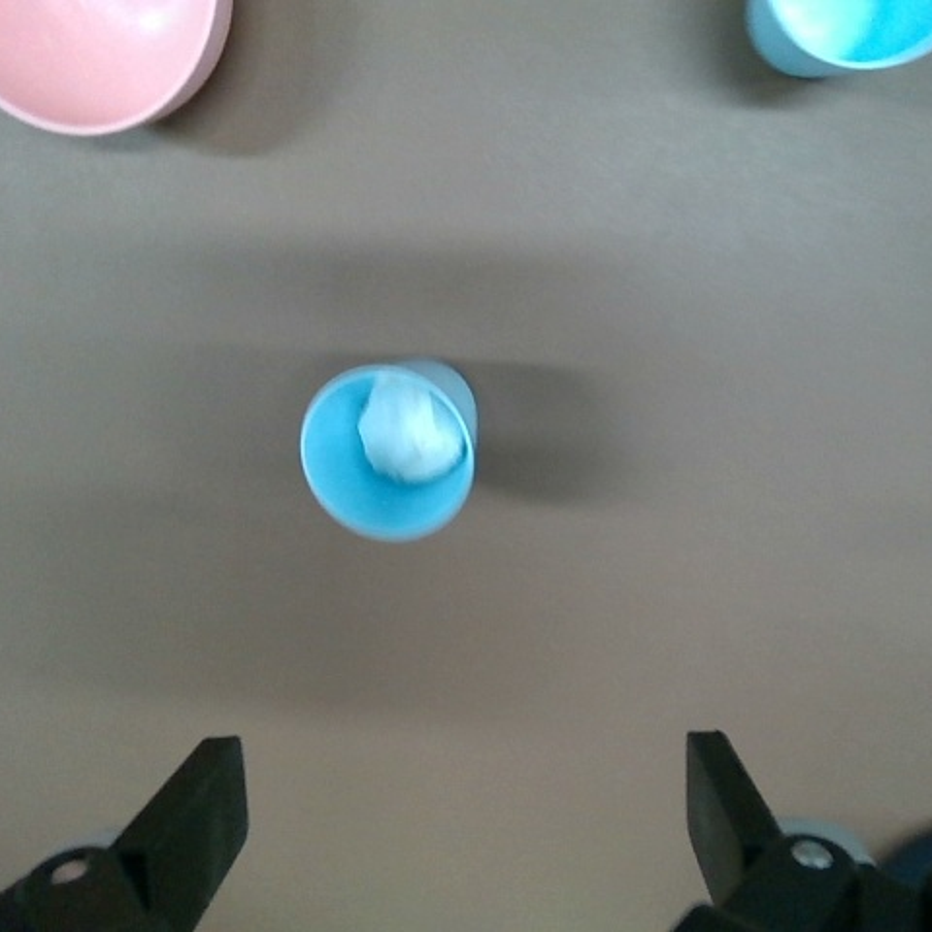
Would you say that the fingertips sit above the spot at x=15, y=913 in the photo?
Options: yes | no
yes
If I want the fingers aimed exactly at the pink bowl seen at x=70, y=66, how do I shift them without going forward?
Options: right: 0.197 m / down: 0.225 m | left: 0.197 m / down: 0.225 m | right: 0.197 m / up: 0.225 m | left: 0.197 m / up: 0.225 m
left: 0.197 m / up: 0.225 m
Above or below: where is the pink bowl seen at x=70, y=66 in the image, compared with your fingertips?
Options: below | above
above
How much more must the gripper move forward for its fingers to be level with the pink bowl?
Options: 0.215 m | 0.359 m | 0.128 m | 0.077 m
0.215 m
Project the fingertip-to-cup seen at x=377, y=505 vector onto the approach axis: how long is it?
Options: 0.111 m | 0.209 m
0.209 m
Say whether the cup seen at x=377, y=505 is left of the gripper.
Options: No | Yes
Yes
